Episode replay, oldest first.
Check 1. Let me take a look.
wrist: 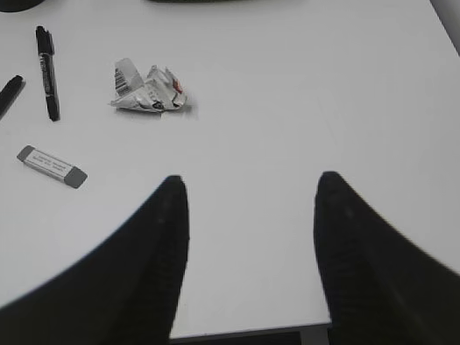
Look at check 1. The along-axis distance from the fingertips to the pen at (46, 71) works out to 12.6 inches.
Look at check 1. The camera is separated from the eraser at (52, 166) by 14.3 inches.
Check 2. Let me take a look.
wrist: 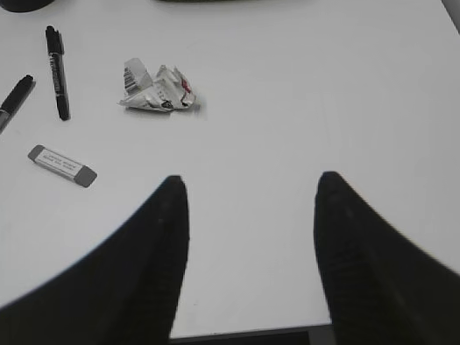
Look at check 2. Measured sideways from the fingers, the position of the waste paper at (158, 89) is 3.4 inches left.
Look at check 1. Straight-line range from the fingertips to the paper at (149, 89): 12.3 inches.
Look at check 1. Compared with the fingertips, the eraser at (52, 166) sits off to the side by 6.5 inches left.
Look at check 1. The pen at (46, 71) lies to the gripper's left.
